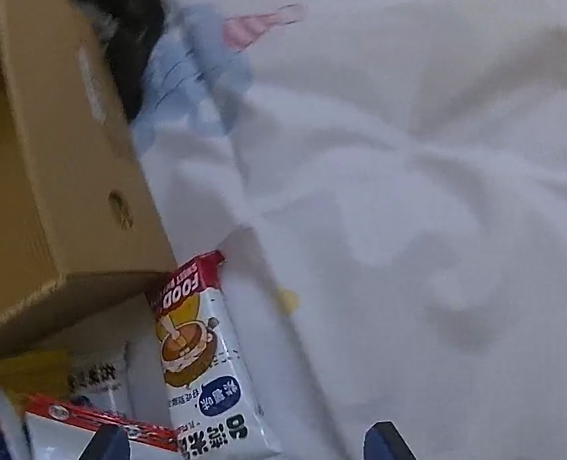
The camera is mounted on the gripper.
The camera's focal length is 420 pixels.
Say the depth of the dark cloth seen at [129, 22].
~25.9 cm
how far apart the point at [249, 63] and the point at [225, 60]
~1.8 cm
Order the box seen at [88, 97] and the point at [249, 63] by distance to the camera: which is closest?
the box seen at [88, 97]
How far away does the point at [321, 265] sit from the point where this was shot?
~18.1 cm
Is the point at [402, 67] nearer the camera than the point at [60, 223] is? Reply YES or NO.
NO
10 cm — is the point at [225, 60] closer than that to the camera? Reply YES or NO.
NO
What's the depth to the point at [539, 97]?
~16.9 cm
